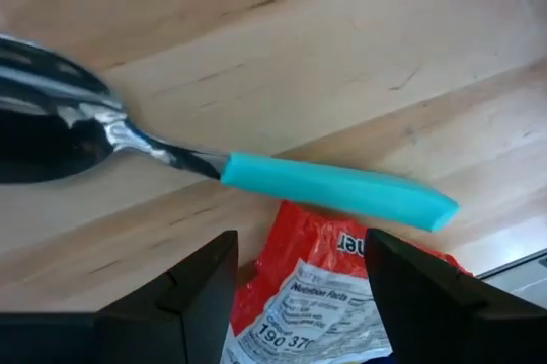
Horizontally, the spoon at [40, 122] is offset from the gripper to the left.
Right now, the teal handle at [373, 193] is 2.9 cm from the gripper tips.
